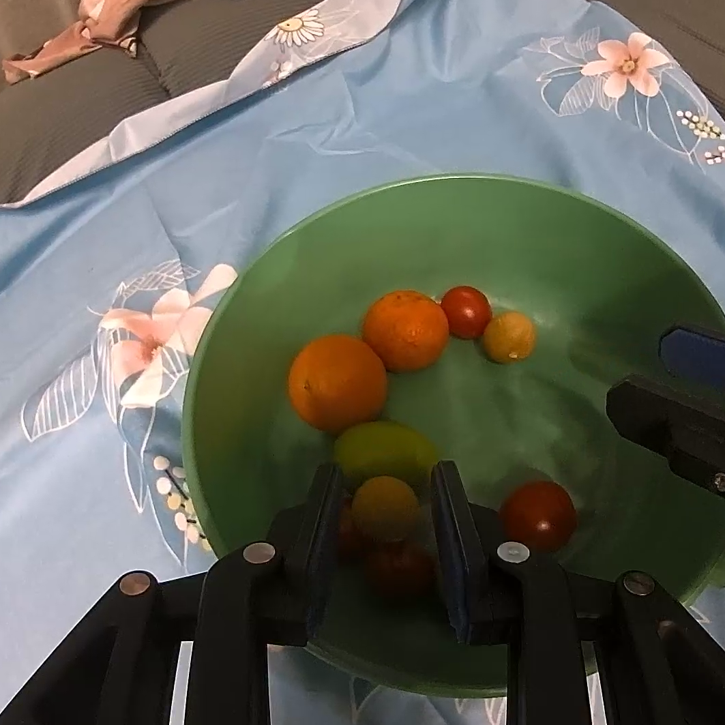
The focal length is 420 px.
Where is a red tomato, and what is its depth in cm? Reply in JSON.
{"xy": [468, 309], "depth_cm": 21.1}
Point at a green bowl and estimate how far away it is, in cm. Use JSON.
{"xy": [600, 288], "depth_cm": 18.8}
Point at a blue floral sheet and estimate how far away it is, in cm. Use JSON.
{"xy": [395, 75], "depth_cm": 40.5}
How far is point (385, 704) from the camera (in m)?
0.12
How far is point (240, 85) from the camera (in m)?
0.36
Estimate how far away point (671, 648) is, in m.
0.05
